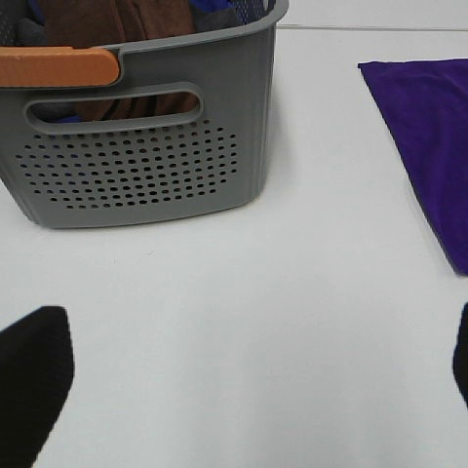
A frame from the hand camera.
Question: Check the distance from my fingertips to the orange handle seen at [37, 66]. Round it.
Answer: Roughly 25 centimeters

